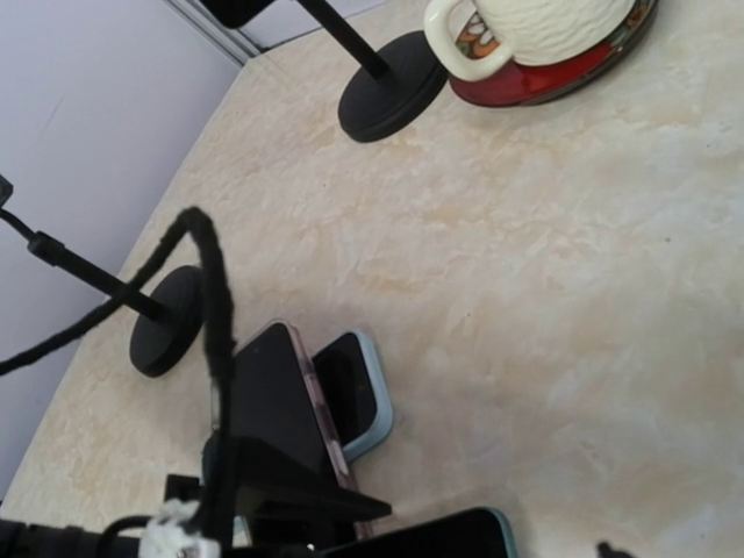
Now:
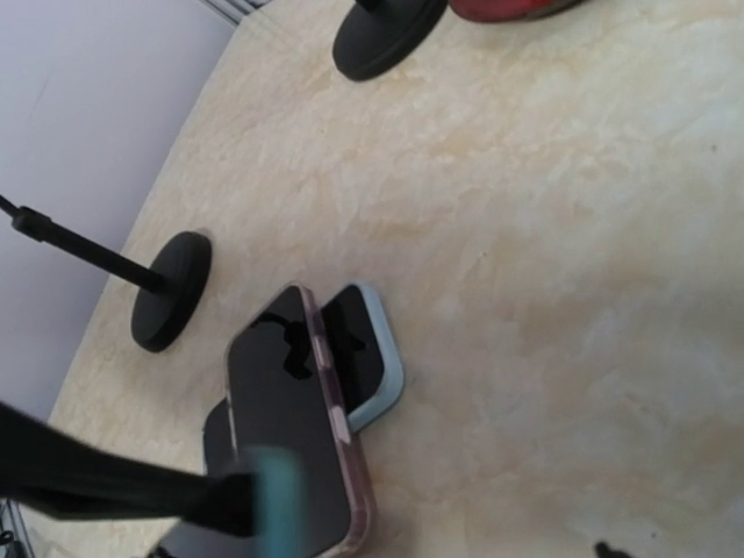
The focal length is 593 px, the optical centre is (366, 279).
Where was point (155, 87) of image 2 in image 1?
[160, 120]
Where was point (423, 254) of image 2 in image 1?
[414, 309]
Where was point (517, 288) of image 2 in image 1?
[495, 347]
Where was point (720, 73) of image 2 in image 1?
[679, 175]
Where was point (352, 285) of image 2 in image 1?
[350, 332]
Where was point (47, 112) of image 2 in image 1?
[55, 136]
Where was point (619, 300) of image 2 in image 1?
[580, 363]
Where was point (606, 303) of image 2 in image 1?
[569, 365]
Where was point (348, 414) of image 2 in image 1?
[342, 447]
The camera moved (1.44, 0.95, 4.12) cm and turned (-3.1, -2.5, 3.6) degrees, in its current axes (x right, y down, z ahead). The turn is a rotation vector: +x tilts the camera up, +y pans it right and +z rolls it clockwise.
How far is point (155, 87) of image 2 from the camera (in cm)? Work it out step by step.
Match in image 1: (160, 120)
Lens distortion: too large to triangulate
Depth ≈ 76.3 cm
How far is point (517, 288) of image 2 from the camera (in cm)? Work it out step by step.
Match in image 1: (495, 347)
Lens distortion: small
With the camera's turn undone = (495, 347) rotated by (3.1, 2.5, -3.6) degrees = (525, 306)
Disparity in y = 306 - 288 = 18 px
Pixels from centre = 306 - 279 = 27 px
Depth = (focal length × move down - pixels from centre × move ahead) / disparity = (593 × 0.95 - 27 × 4.12) / 18 = (563.35 - 111.24) / 18 = 452.11 / 18 = 25.1 cm
